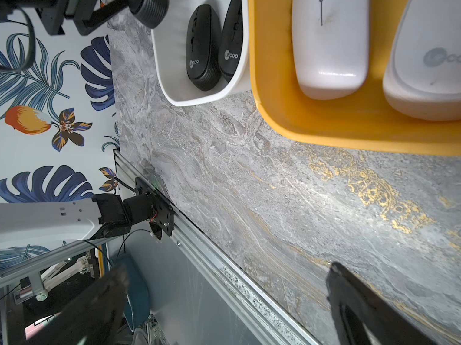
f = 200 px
- What does the arm have to do, in the gripper's frame, to bring its fingertips to the glossy white mouse at x=330, y=14 (cm)? Tell me briefly.
- 7 cm right, 11 cm up and 11 cm forward, gripper frame.
